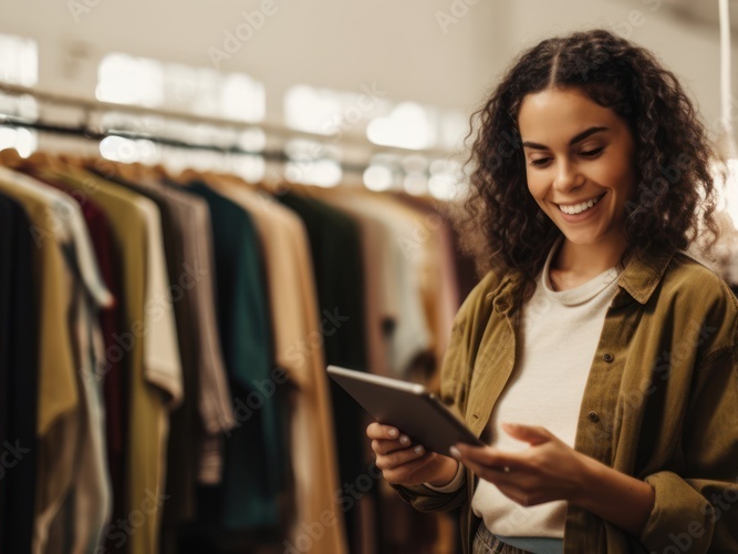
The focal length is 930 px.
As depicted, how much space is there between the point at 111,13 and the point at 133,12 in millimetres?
81

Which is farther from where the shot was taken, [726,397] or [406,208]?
[406,208]

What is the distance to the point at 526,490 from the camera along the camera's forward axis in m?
1.03

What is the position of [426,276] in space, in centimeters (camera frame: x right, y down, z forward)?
(17, 0, 275)

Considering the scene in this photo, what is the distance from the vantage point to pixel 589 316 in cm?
120

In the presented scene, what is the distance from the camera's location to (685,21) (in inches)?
143

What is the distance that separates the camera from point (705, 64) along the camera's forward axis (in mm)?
3607

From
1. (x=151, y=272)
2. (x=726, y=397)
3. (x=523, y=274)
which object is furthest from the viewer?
(x=151, y=272)

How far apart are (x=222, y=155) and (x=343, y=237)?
673 mm

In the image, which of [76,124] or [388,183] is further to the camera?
[388,183]

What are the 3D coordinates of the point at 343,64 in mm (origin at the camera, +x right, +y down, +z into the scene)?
(-98, -815, 3565)

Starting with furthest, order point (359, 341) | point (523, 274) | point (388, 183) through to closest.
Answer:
point (388, 183), point (359, 341), point (523, 274)

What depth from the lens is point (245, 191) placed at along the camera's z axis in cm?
251

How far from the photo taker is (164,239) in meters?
2.22

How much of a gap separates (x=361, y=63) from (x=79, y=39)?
1.18 meters

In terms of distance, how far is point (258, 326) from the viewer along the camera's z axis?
230 centimetres

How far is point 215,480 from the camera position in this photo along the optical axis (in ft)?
7.32

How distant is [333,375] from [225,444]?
115 cm

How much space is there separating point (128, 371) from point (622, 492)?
1.33 metres

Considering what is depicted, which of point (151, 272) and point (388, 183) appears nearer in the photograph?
point (151, 272)

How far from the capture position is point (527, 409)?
120cm

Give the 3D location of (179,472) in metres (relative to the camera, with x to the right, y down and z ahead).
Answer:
(-0.44, 0.45, 2.16)

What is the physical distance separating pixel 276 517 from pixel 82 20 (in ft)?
5.20
